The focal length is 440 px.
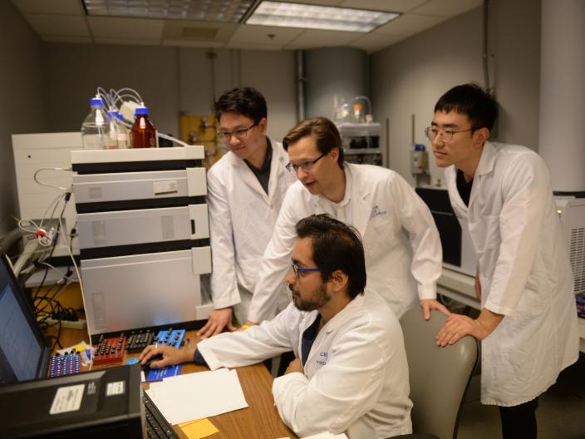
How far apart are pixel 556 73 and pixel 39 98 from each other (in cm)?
395

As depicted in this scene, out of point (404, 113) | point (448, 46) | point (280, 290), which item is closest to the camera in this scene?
point (280, 290)

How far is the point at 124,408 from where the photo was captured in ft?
1.75

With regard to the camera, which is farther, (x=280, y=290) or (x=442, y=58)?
(x=442, y=58)

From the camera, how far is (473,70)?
364cm

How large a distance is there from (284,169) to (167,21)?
2.56 metres

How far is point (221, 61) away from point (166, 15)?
129 cm

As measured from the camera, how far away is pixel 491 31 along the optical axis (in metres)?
3.43

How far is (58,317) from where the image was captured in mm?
1710

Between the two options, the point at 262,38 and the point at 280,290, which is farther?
the point at 262,38

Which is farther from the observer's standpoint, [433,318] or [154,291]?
[154,291]

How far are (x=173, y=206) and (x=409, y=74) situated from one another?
3664 millimetres

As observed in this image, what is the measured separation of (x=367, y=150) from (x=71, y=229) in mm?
2671

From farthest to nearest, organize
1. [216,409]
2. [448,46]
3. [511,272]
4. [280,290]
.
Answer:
1. [448,46]
2. [280,290]
3. [511,272]
4. [216,409]

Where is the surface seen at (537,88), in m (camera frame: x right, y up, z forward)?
(1.74, 0.93, 3.12)

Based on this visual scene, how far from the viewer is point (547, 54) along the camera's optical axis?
93.8 inches

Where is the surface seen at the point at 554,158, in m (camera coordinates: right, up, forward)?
(1.40, 0.33, 2.35)

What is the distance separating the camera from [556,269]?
155 cm

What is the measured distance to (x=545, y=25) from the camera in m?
2.40

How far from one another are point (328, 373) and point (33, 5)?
347 centimetres

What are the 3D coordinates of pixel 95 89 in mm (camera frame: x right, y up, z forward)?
(-1999, 1317, 4455)

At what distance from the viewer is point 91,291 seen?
1.44 meters

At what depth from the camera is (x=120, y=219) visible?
1.43 m
